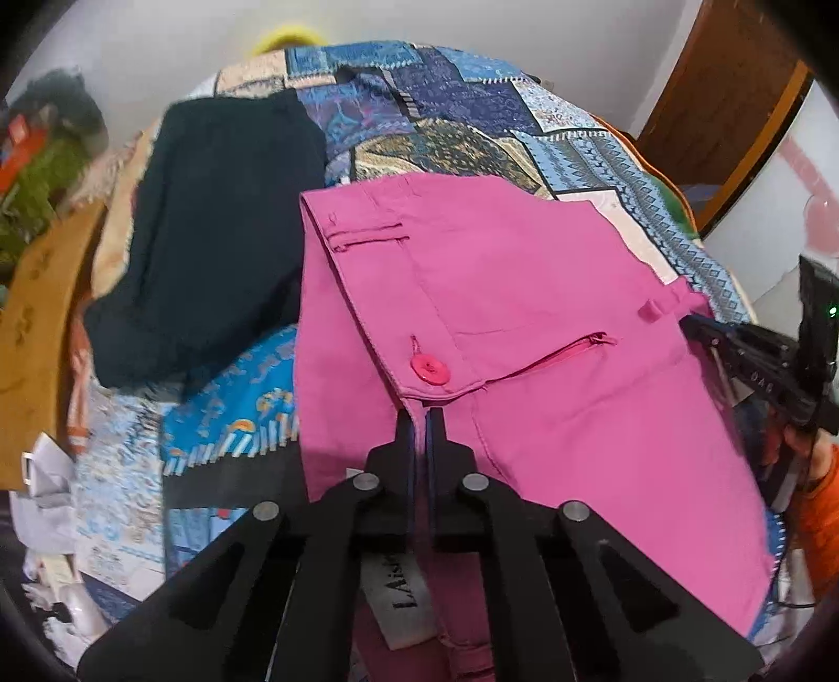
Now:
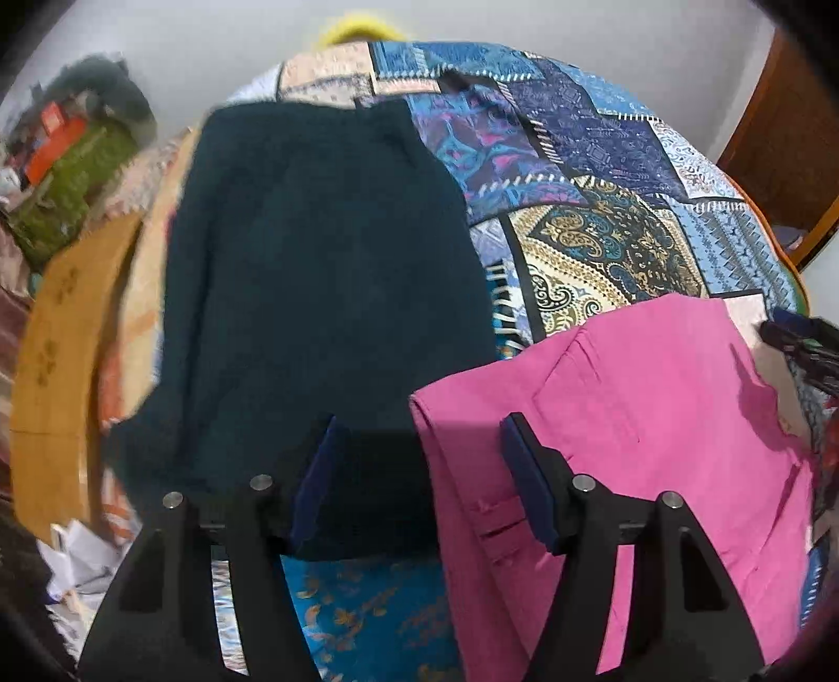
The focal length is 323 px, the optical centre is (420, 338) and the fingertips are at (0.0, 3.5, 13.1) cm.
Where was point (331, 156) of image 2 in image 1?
[242, 125]
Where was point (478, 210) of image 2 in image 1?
[340, 149]
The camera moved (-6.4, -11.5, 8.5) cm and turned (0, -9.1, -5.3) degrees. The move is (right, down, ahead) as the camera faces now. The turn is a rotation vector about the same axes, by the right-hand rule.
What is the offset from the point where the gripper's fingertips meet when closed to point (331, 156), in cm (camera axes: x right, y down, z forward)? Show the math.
Same point in image 1: (242, 125)
Lens distortion: too large to triangulate
Estimated depth ≈ 19.0 cm
Right of the camera ≈ -6.1 cm
Down from the camera ≈ -12.5 cm
From the fingertips = (right, down, depth) - fingertips = (-6.1, -12.5, 19.0) - (0.0, 3.5, 13.1) = (-6.1, -16.0, 5.9) cm
Between the fingers? no
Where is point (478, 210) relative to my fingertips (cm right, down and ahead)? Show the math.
Same point in image 1: (340, 149)
Lens distortion: too large to triangulate
Estimated depth ≈ 22.7 cm
Right of the camera ≈ 4.3 cm
Down from the camera ≈ -9.6 cm
From the fingertips = (right, down, depth) - fingertips = (4.3, -9.6, 22.7) - (0.0, 3.5, 13.1) = (4.3, -13.1, 9.6) cm
Between the fingers? no
